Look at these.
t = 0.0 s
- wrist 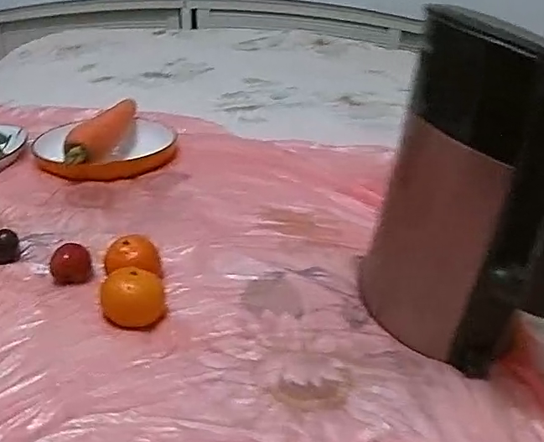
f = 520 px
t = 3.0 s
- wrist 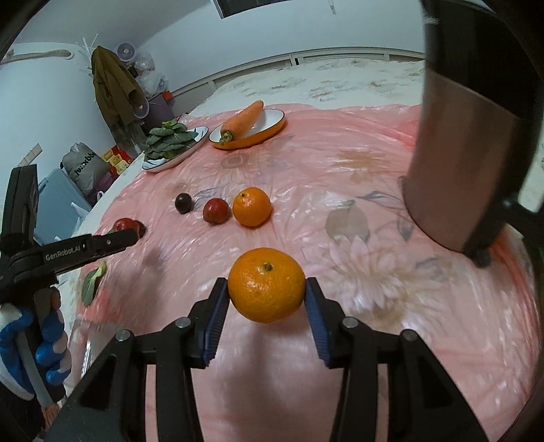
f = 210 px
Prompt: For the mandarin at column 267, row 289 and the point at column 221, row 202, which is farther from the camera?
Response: Of the mandarin at column 267, row 289 and the point at column 221, row 202, the more remote from the camera is the point at column 221, row 202.

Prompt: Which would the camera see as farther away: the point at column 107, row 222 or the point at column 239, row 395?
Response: Of the two, the point at column 107, row 222 and the point at column 239, row 395, the farther is the point at column 107, row 222.

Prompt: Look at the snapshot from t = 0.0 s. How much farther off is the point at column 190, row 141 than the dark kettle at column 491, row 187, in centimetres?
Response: The extra depth of the point at column 190, row 141 over the dark kettle at column 491, row 187 is 32.4 centimeters.

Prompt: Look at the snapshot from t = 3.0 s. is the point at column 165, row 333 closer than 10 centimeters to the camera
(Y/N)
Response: Y

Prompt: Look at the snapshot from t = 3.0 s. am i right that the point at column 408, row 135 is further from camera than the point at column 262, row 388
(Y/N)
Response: Y

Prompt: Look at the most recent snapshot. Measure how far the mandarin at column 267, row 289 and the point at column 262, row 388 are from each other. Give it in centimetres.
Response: Straight-line distance, the mandarin at column 267, row 289 to the point at column 262, row 388: 8.5 centimeters.

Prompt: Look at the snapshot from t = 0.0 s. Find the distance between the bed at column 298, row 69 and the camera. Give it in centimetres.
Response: The depth of the bed at column 298, row 69 is 108.9 centimeters.

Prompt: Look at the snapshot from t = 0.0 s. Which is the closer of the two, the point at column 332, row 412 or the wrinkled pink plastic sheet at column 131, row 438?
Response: Between the point at column 332, row 412 and the wrinkled pink plastic sheet at column 131, row 438, the lens is nearest to the wrinkled pink plastic sheet at column 131, row 438.

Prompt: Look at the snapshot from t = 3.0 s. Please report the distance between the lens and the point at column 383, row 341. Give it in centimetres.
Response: The camera depth at the point at column 383, row 341 is 6.3 centimeters.

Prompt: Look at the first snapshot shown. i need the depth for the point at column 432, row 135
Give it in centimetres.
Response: Measured from the camera, the point at column 432, row 135 is 33.3 centimeters away.

